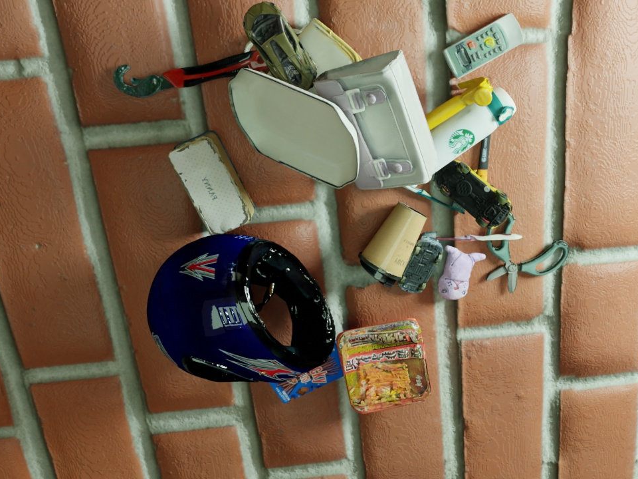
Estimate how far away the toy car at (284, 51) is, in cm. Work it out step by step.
Edges: (252, 5), (306, 90)
True size ≈ 16.0 cm
Size in the image = √((306 − 252)² + (90 − 5)²) = 101 px
Focal length ≈ 610 px
Depth = focal length × true size ÷ size in the image = 610 × 16.0 ÷ 101 = 96.6 cm
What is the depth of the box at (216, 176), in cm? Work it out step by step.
Edges: (188, 140), (236, 228)
True size ≈ 17.6 cm
Size in the image = √((236 − 188)² + (228 − 140)²) = 100 px
Depth = focal length × true size ÷ size in the image = 610 × 17.6 ÷ 100 = 107.4 cm
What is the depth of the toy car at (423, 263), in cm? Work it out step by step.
Edges: (434, 232), (407, 292)
True size ≈ 12.4 cm
Size in the image = √((434 − 407)² + (292 − 232)²) = 66 px
Depth = focal length × true size ÷ size in the image = 610 × 12.4 ÷ 66 = 114.6 cm
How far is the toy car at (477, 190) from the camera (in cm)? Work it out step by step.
Edges: (442, 168), (504, 222)
True size ≈ 15.0 cm
Size in the image = √((504 − 442)² + (222 − 168)²) = 82 px
Depth = focal length × true size ÷ size in the image = 610 × 15.0 ÷ 82 = 111.6 cm
